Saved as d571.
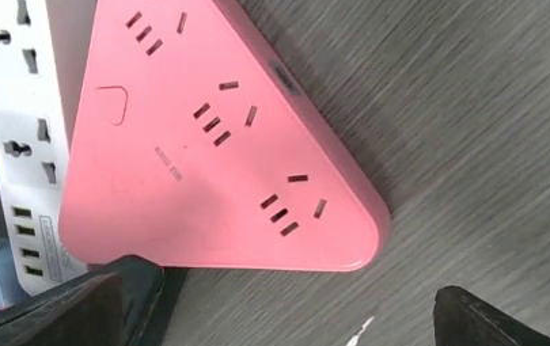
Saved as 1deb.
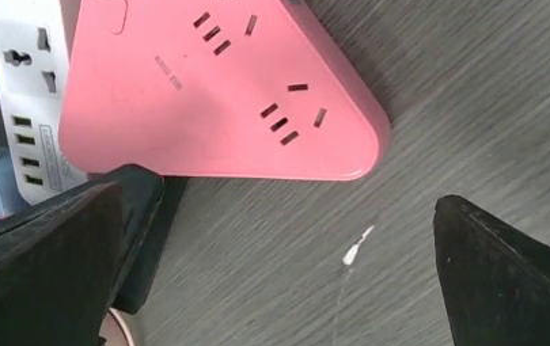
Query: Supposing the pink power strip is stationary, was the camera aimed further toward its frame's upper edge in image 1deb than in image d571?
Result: No.
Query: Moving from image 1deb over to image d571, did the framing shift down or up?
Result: Up.
